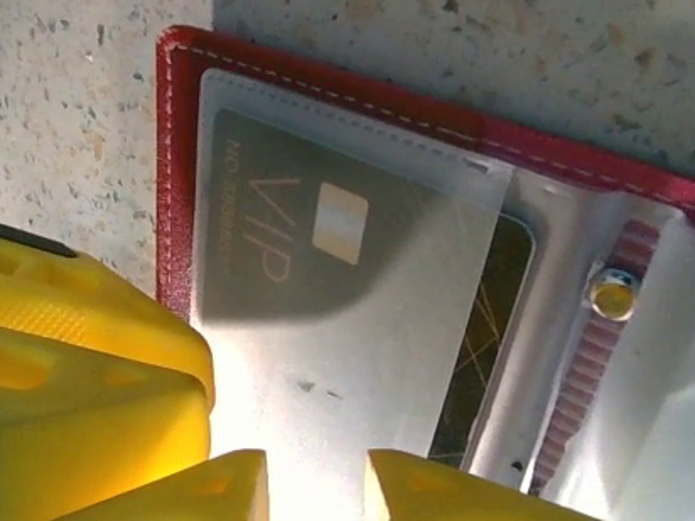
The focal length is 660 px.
- If someone meant to list the dark VIP card at 287,223 and the small round snap at 616,299 from left to right but mistakenly went right to left, which would they name first, the dark VIP card at 287,223 or the small round snap at 616,299?
- The small round snap
- If I tell a helper to swap the dark VIP card at 287,223 with the small round snap at 616,299, in which direction would they carry the dark VIP card at 287,223 across the image, left or right?
- Right
- A puck slides from the card holder at 174,147 horizontally toward the right border of the image. Will it go over the image's central vertical line?
- Yes
